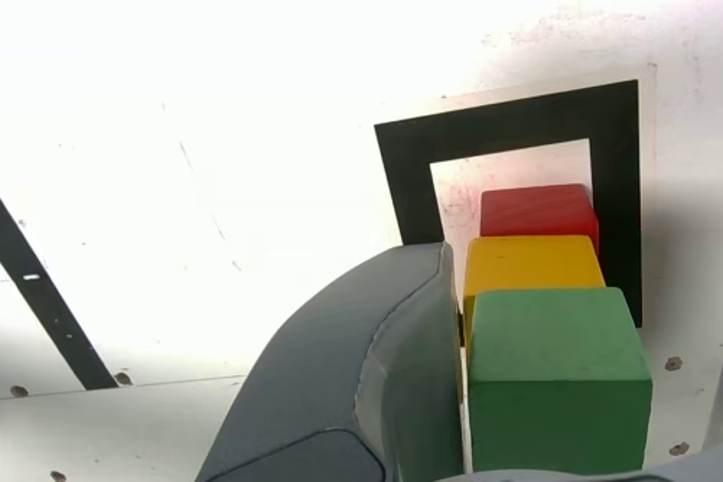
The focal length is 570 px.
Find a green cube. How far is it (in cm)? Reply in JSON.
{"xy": [576, 419], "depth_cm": 11.9}
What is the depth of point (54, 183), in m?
0.24
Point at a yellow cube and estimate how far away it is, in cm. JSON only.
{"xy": [523, 260], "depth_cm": 16.9}
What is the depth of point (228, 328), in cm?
26.9
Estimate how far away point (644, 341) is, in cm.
25.6
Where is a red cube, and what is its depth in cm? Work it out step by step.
Location: (551, 209)
Opposite edges: (480, 215), (597, 220)
Span in pixels = sqrt((597 - 480)^2 + (220 - 215)^2) = 117 px
True span ≈ 4.1 cm
Depth = focal length * true span / span in pixels = 570 * 4.1 / 117 = 20.0 cm
